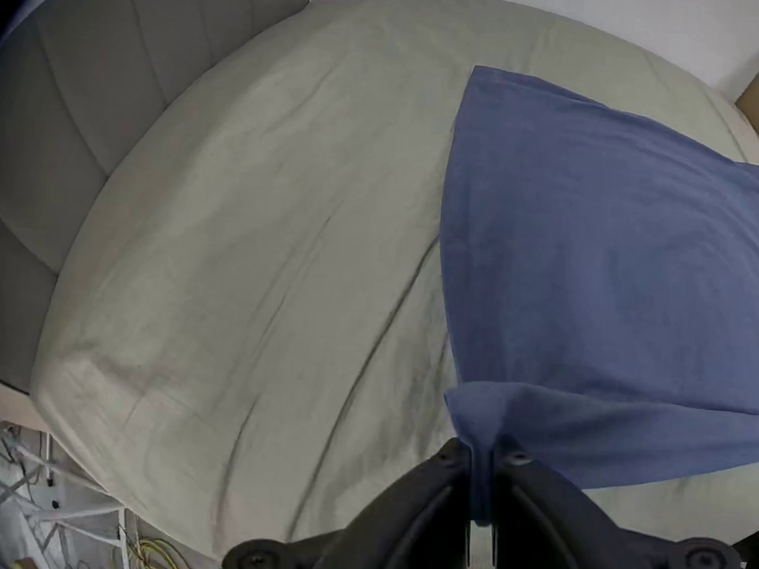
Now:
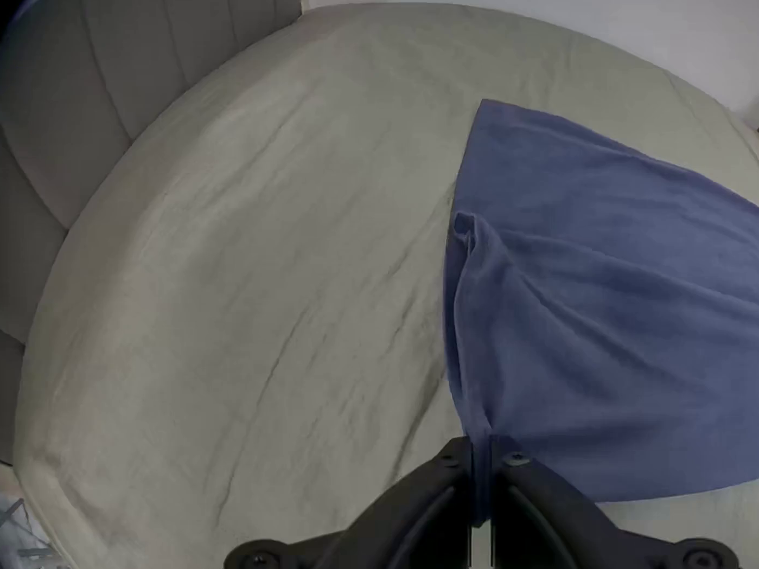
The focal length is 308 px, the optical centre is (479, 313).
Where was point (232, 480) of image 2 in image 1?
[282, 299]
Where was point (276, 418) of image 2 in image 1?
[327, 250]
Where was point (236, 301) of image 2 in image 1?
[296, 186]
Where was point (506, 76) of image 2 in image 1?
[495, 50]
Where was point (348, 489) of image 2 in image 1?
[378, 292]
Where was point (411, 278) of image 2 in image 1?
[427, 169]
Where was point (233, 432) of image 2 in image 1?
[289, 264]
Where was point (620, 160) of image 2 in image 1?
[585, 108]
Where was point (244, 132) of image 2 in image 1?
[286, 88]
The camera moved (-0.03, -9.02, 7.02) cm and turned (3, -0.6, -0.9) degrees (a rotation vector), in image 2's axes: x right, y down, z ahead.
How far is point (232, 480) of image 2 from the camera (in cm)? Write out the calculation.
Same point in image 1: (282, 299)
Lens distortion: too large to triangulate
Depth ≈ 11.2 cm
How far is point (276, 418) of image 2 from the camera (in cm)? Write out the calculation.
Same point in image 1: (327, 250)
Lens distortion: too large to triangulate
Depth ≈ 13.2 cm
